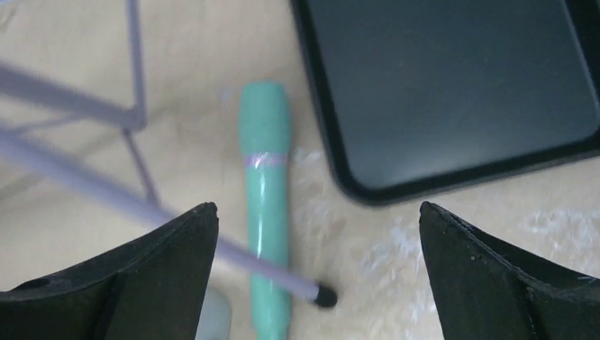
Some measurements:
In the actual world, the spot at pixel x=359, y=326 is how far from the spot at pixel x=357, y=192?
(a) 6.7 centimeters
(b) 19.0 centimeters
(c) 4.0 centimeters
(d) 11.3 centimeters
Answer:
(d)
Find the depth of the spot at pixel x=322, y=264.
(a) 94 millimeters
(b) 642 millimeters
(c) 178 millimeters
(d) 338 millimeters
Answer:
(d)
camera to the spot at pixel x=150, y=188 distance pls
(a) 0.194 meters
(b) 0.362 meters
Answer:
(b)
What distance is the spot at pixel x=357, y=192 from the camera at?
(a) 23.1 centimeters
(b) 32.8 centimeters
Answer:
(b)
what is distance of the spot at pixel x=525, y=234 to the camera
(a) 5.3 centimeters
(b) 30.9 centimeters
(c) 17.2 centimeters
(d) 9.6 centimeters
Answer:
(b)
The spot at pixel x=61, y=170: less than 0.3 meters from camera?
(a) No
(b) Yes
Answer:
(b)
